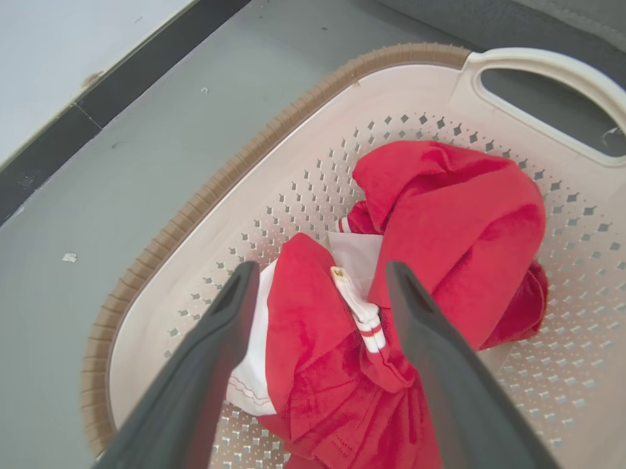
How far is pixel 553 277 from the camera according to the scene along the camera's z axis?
196 mm

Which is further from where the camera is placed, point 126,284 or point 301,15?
point 301,15

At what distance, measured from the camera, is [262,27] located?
18.00 inches

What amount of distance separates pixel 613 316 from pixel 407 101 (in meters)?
0.166

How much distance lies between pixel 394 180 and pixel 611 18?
0.186 m

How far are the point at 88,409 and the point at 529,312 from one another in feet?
0.841

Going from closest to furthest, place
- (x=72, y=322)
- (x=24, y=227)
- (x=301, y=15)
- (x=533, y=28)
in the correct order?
1. (x=533, y=28)
2. (x=72, y=322)
3. (x=24, y=227)
4. (x=301, y=15)

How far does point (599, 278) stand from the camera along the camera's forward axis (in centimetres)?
16.5

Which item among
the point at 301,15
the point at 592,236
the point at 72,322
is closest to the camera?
the point at 592,236

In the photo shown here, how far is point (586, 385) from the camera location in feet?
0.484

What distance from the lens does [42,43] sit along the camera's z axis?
31.5 centimetres

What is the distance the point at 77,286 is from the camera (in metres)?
0.335

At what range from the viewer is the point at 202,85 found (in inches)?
16.62

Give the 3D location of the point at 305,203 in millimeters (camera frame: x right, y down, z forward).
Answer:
(-6, -24, 255)

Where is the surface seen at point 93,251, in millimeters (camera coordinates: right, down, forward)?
(-236, 18, 348)

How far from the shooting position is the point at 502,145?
0.600 ft

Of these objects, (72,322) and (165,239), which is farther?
(72,322)

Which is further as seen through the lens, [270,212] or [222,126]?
[222,126]

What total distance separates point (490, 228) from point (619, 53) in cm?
17.7

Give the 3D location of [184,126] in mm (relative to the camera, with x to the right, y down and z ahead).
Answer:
(-161, -135, 400)

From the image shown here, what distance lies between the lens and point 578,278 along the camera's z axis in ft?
0.584

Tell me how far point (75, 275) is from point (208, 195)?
0.248 m

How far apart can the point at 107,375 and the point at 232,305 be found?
0.146 m
